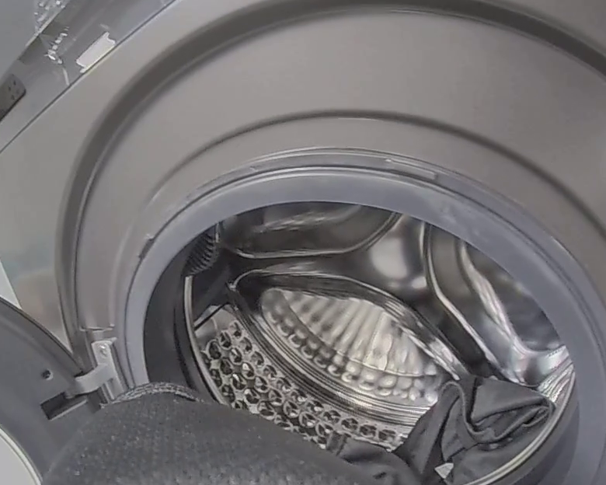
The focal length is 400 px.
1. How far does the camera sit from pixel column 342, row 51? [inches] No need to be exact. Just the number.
7
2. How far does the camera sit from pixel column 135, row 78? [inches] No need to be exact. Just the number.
8
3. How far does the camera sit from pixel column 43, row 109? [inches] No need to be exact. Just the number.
9
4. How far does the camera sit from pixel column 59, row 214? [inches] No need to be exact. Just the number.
10
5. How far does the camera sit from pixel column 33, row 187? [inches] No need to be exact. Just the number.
10
